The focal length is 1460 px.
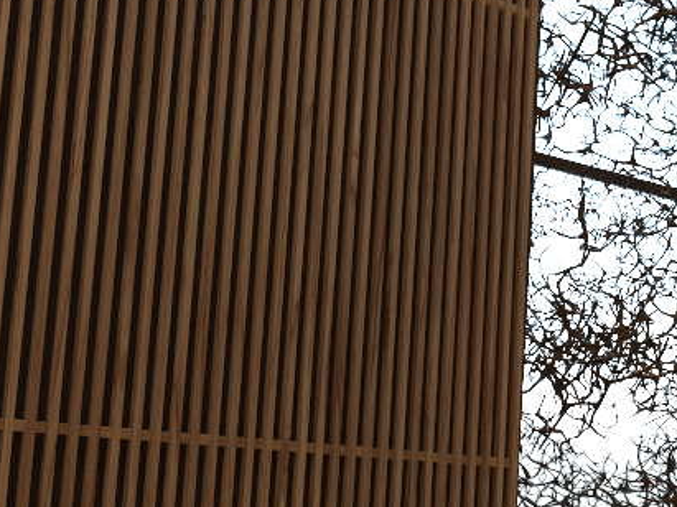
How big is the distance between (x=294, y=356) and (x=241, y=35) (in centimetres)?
119

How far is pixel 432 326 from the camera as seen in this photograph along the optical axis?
19.1ft

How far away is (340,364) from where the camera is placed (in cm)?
548

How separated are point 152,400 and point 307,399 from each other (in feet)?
2.13

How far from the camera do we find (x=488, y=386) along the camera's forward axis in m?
5.97

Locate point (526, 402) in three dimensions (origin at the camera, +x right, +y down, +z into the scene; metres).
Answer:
(0.87, 0.69, 6.77)

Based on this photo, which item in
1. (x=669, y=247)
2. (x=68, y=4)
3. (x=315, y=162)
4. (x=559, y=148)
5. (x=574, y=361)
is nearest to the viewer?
(x=68, y=4)

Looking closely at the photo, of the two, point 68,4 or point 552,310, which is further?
point 552,310

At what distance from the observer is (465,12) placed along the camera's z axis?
6.04m

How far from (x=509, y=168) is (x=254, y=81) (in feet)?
4.40

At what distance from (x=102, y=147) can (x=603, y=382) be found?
2.67 meters

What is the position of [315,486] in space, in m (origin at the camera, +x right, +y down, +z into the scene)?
(-0.09, 0.86, 5.37)

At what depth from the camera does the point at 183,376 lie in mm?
5044

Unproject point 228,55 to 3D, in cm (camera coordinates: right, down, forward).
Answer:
(-40, -72, 526)

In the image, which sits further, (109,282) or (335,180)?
(335,180)

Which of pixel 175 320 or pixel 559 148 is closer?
pixel 175 320

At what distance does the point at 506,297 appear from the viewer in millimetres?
6071

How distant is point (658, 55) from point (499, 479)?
271 cm

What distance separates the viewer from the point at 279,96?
5.39 metres

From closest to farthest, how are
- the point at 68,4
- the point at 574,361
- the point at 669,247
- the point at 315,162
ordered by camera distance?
the point at 68,4, the point at 315,162, the point at 574,361, the point at 669,247

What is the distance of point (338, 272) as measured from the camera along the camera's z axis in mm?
5582

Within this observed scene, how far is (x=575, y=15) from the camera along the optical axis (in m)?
7.19

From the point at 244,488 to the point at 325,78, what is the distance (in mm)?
1568
